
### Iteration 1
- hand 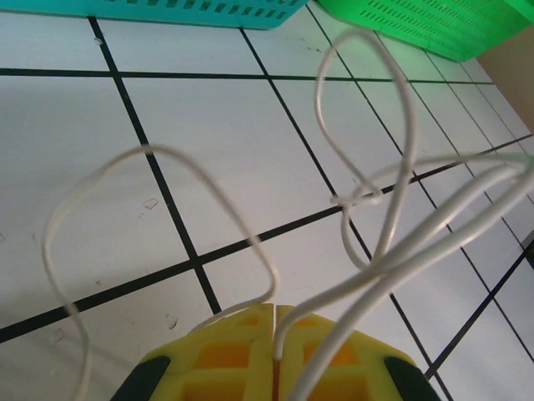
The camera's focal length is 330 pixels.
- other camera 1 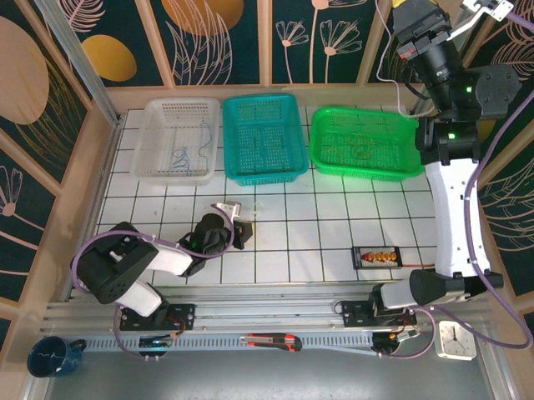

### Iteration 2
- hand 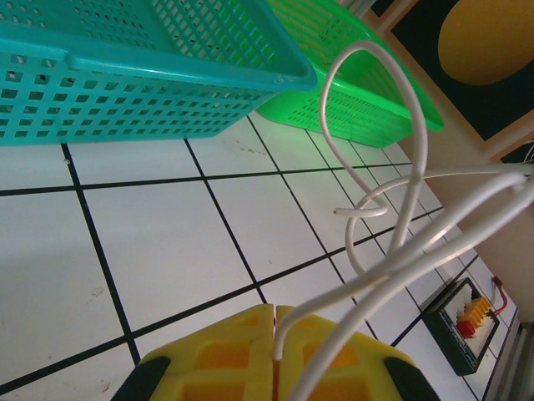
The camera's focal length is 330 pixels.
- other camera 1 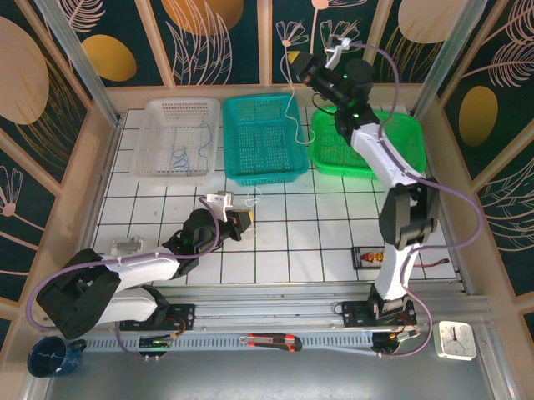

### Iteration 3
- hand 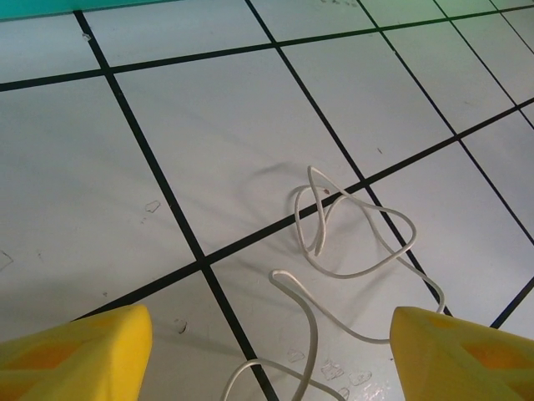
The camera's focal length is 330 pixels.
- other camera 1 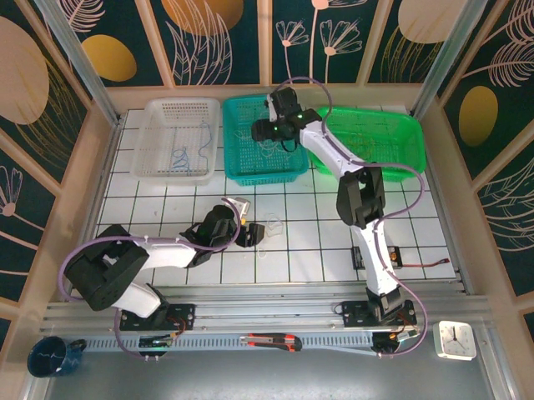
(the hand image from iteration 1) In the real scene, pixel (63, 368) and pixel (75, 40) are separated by 14.3 cm, point to point.
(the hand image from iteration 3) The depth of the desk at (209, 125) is 16.1 cm.
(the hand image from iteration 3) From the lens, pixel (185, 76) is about 16.7 cm away.
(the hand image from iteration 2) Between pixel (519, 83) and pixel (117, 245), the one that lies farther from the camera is pixel (519, 83).
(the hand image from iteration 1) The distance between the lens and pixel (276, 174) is 18.4 cm.
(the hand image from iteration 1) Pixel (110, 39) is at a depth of 16.7 cm.
